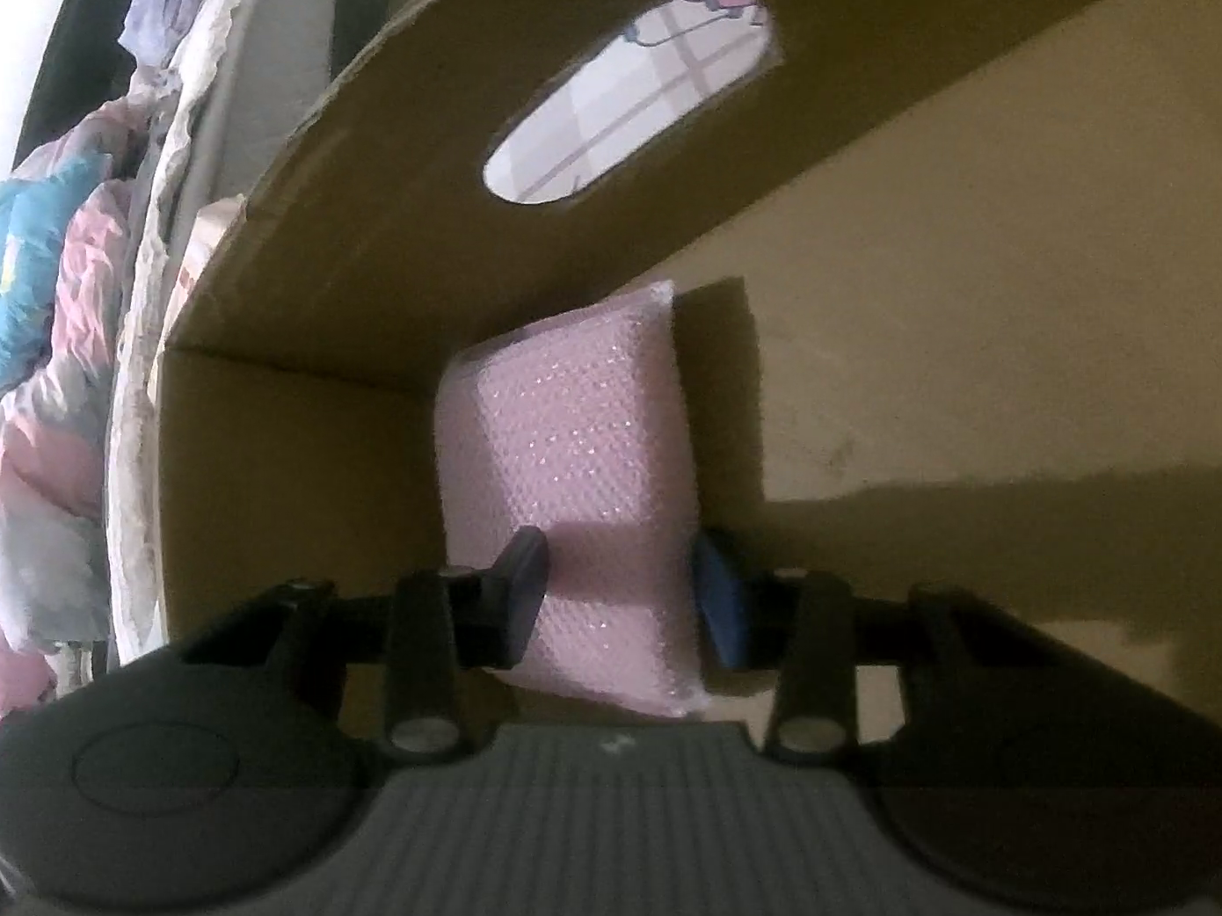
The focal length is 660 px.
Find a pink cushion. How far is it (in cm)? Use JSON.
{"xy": [562, 421], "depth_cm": 14.5}
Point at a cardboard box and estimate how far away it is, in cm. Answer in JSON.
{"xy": [992, 247], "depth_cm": 12.7}
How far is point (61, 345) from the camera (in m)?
0.703
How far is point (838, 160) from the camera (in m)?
0.149
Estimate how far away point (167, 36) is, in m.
1.006
